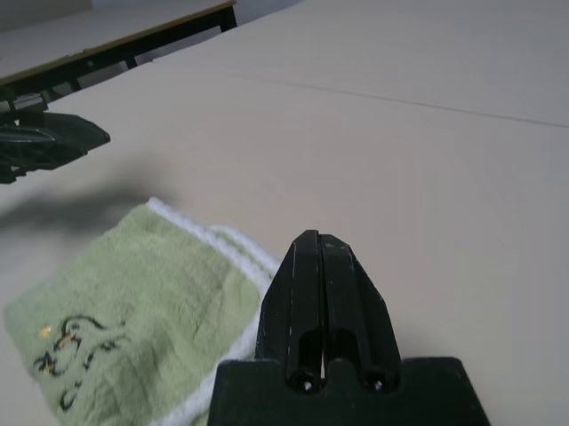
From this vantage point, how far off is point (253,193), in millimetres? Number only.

295

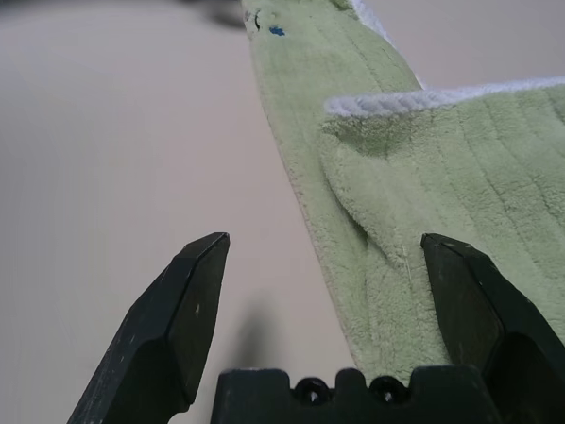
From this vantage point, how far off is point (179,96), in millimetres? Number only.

238

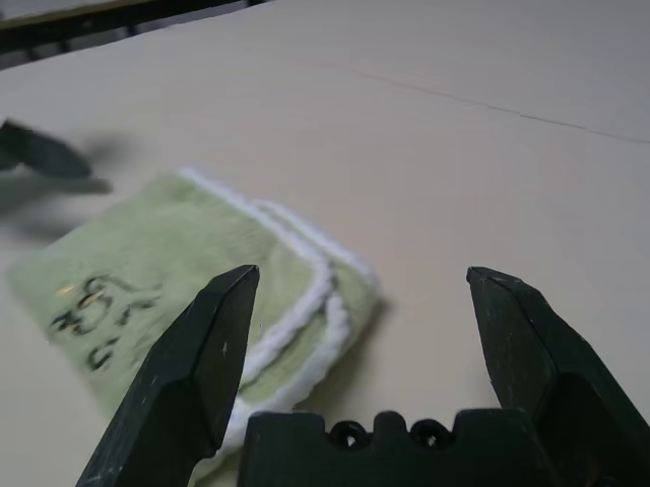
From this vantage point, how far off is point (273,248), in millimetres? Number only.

197

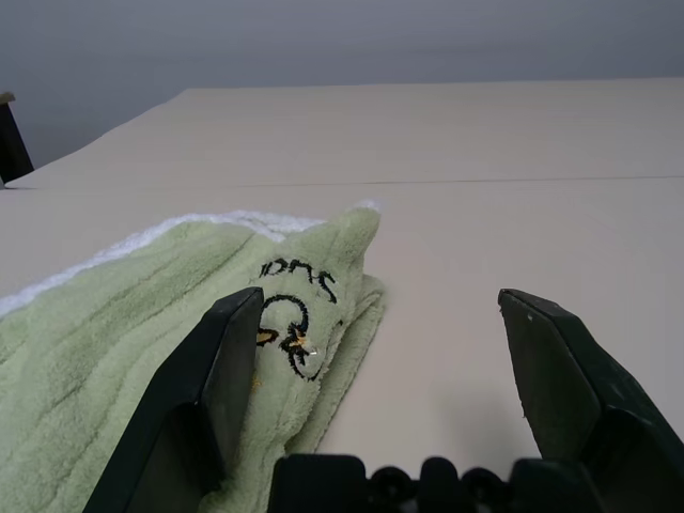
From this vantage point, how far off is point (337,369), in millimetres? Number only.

187

